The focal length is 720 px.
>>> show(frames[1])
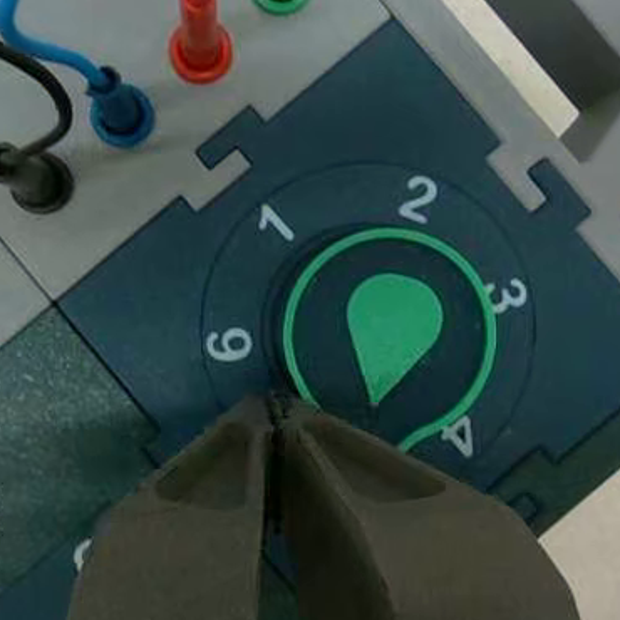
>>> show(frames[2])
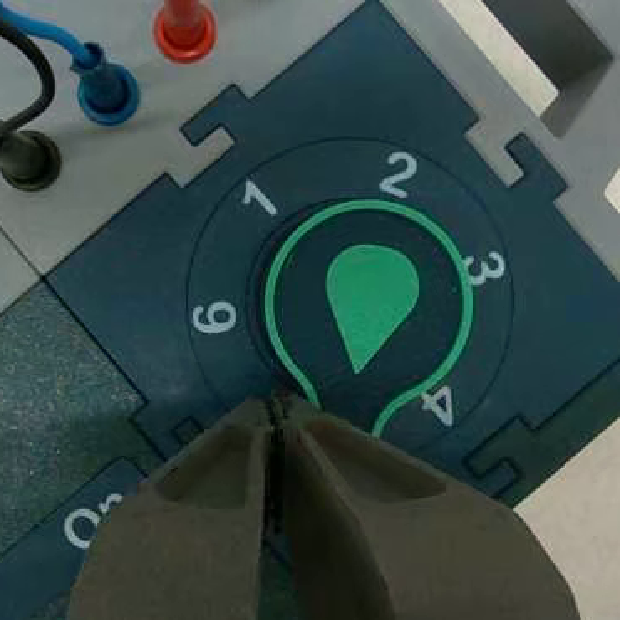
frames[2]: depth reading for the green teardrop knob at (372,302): 14 centimetres
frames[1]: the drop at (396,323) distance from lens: 13 centimetres
